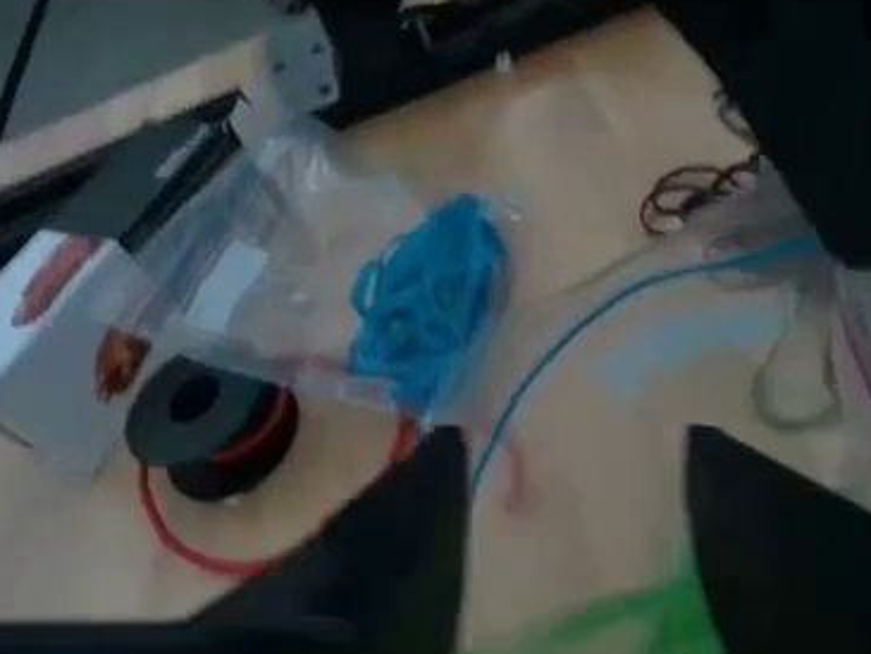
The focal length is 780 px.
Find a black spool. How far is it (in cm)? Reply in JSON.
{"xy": [211, 428], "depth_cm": 32.6}
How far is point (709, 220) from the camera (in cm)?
35.5
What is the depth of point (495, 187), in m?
0.426
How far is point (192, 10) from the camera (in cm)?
254.2
